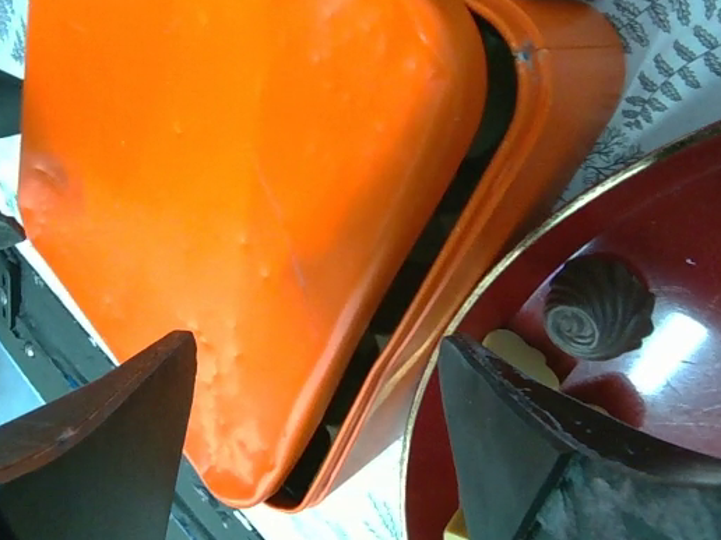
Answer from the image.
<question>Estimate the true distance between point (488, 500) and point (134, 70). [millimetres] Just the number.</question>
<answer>166</answer>
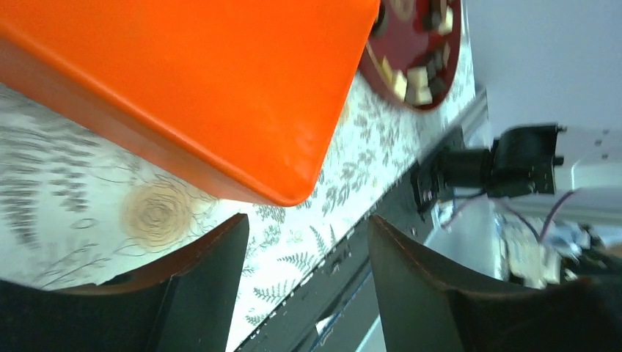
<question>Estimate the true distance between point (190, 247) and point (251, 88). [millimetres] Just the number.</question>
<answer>81</answer>
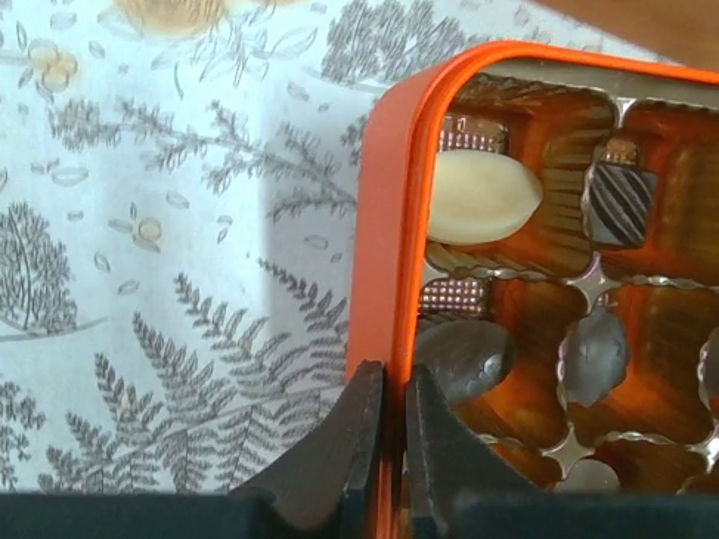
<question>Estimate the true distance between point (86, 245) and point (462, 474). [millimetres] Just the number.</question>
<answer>180</answer>
